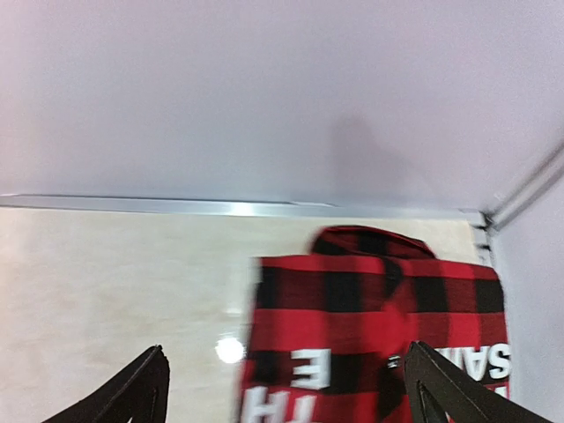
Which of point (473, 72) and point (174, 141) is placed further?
point (174, 141)

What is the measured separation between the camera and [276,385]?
0.229 m

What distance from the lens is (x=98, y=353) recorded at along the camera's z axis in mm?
264

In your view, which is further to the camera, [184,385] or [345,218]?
[345,218]

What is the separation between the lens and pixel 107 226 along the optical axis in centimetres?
33.9

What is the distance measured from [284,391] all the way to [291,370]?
0.020 meters

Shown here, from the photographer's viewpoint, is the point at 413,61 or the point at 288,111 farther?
the point at 288,111

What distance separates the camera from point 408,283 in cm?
26.3

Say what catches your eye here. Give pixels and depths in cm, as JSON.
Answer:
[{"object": "red-and-black plaid shirt", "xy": [374, 330], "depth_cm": 24.5}]

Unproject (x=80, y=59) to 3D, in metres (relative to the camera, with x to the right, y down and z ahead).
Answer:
(-0.160, -0.119, 0.179)

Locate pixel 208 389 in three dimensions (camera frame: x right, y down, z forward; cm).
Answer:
(-7.4, 17.8, 25.5)

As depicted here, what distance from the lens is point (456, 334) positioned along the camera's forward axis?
240 millimetres

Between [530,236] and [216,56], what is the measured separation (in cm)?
41.0

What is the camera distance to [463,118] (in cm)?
22.6

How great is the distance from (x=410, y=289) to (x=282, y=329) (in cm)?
12.4

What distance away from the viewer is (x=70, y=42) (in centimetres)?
16.5

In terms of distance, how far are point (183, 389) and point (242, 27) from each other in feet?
1.046

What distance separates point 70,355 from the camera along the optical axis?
0.851 feet
